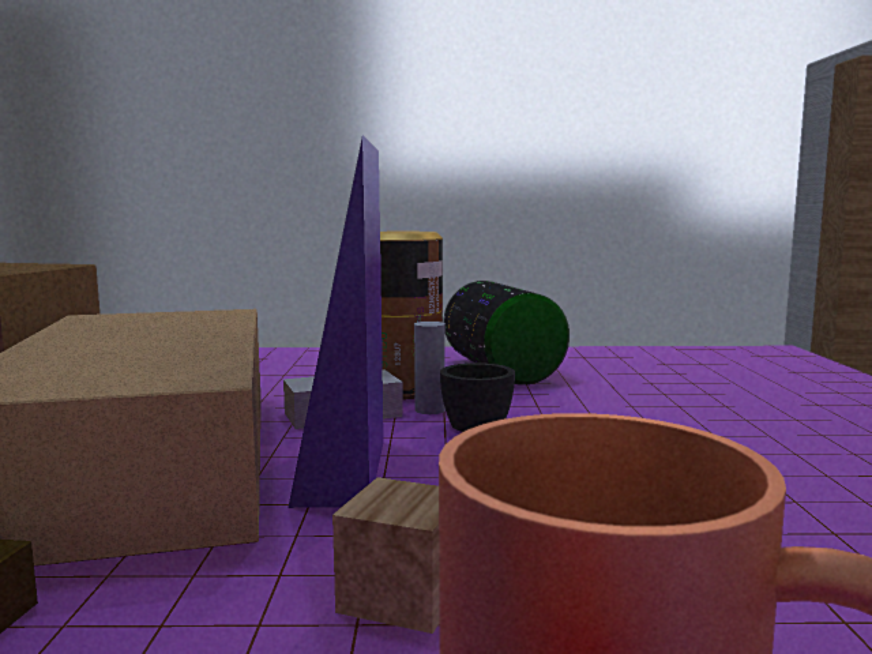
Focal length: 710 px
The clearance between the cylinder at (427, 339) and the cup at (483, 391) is 0.5 inches.
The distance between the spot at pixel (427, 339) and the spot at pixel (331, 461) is 6.4 inches.
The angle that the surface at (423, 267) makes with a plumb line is 0 deg.
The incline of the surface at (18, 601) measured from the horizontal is 90 deg.
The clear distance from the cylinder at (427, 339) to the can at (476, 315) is 2.4 inches.
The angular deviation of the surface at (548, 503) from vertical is 0 deg.
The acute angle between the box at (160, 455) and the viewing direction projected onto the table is 13 deg.
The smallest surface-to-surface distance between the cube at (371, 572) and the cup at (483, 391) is 6.5 inches.
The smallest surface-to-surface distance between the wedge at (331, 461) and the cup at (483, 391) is 1.7 inches.
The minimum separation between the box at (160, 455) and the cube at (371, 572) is 2.2 inches.
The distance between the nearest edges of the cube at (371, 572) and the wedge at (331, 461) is 2.2 inches.
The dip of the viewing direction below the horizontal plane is 10 deg.
